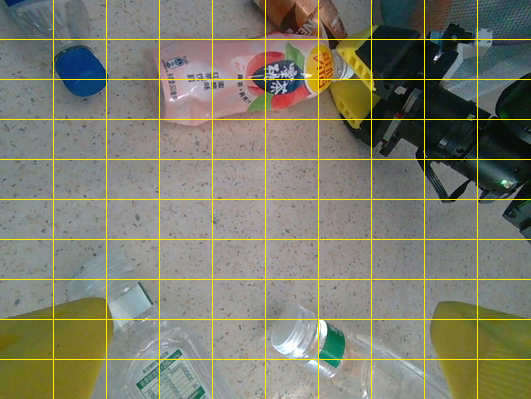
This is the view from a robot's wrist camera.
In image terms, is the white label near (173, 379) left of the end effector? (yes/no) Yes
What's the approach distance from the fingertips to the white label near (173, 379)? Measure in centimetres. 5.3
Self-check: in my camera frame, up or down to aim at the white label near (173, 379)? down
